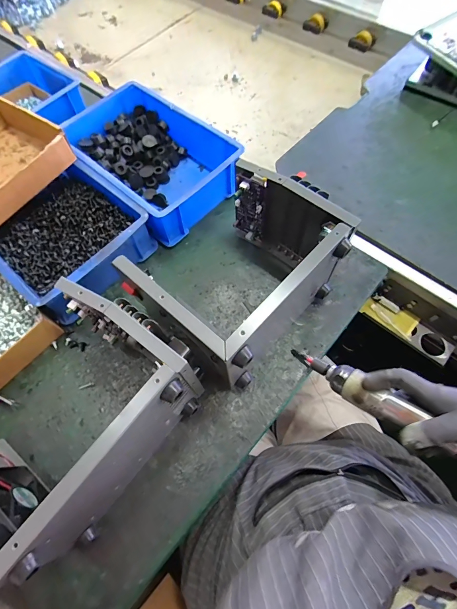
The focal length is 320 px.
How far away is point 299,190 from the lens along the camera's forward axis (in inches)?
15.66

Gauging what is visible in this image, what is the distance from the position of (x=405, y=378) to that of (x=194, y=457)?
0.273 metres

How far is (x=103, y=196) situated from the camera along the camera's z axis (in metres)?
0.528

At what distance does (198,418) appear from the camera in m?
0.431

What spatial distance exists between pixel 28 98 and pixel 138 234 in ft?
1.662

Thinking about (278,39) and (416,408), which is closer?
(416,408)

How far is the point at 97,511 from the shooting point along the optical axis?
14.38 inches

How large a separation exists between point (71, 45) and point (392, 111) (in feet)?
3.199

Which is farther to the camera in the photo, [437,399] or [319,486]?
[319,486]

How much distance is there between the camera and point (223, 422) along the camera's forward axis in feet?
1.402

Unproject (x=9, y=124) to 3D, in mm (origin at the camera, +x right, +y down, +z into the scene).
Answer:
(-389, -320, 567)

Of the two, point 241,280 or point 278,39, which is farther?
point 278,39

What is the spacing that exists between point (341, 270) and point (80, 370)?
0.430m

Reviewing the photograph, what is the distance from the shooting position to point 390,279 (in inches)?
21.16

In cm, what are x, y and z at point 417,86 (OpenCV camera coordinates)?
(42.1, -48.6, 71.1)

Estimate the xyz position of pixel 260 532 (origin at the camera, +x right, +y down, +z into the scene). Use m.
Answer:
(0.038, 0.273, 0.382)

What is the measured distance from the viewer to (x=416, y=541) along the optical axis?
234mm

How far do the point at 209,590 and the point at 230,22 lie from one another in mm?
1390

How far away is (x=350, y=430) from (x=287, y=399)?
0.526 ft

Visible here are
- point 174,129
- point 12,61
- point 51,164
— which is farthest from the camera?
point 12,61

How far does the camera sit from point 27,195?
0.487 m

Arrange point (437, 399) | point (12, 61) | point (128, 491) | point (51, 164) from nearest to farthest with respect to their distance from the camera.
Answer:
1. point (437, 399)
2. point (128, 491)
3. point (51, 164)
4. point (12, 61)

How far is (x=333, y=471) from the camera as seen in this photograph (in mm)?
417
